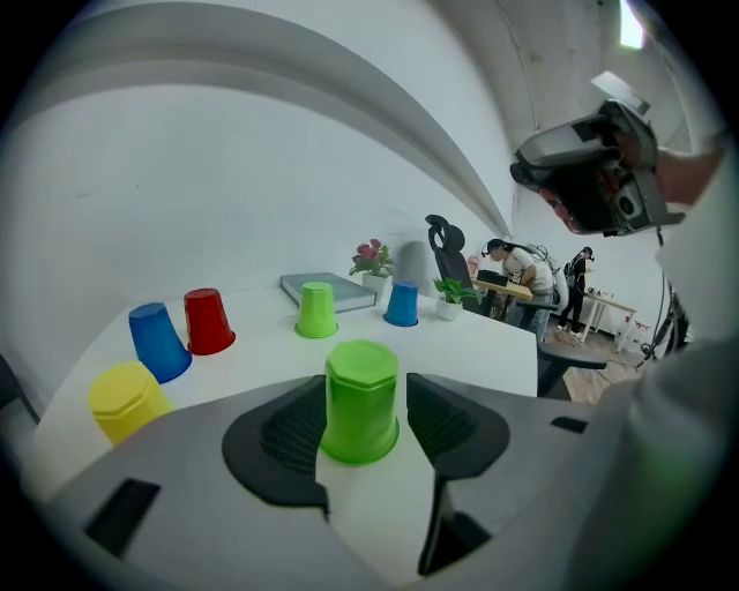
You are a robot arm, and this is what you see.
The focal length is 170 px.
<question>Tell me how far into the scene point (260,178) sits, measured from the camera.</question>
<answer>37.2 centimetres</answer>
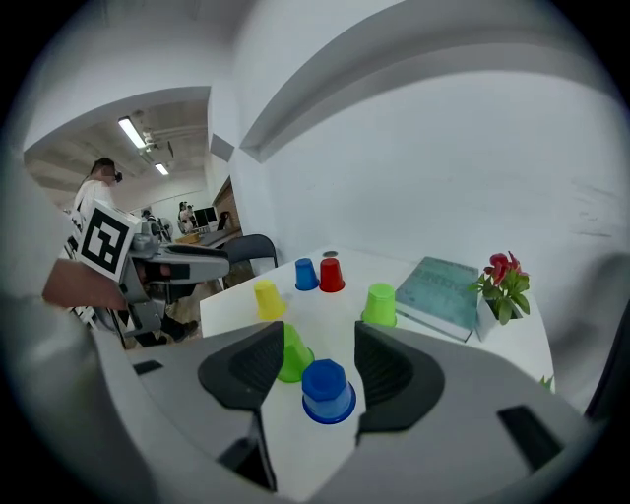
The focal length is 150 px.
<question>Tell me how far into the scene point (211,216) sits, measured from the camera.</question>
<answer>360.9 centimetres</answer>
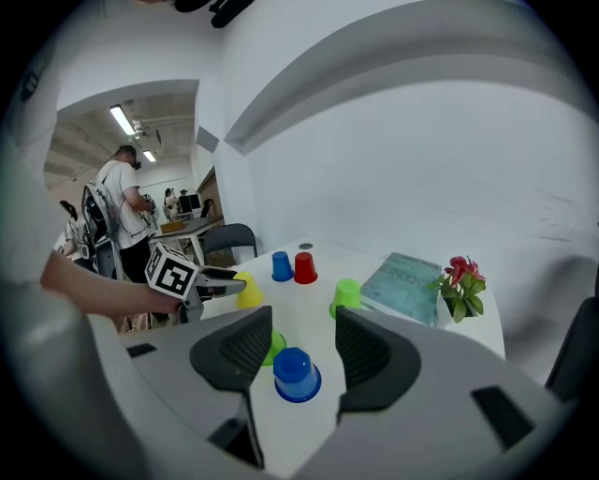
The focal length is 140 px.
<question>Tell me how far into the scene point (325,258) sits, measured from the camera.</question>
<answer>53.3 centimetres</answer>
